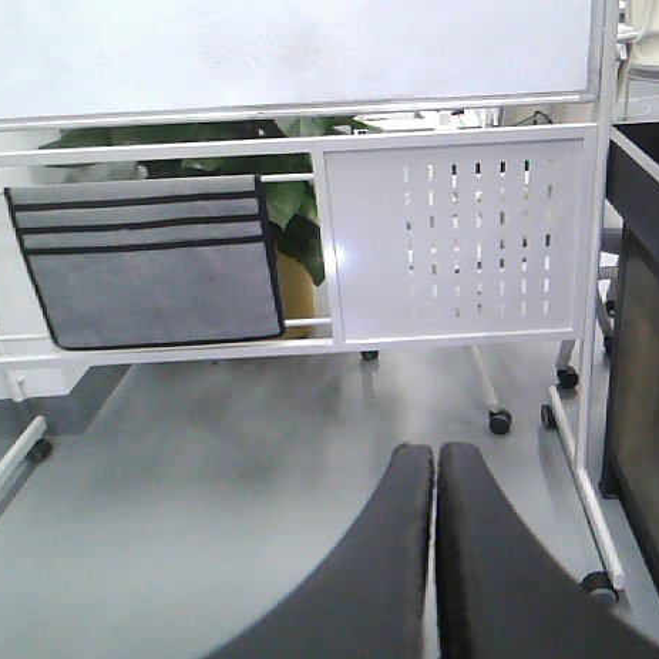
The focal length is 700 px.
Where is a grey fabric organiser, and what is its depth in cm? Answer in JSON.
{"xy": [138, 262], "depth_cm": 117.7}
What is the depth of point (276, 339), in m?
1.301
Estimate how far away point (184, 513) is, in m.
1.509
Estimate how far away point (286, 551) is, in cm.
140.0
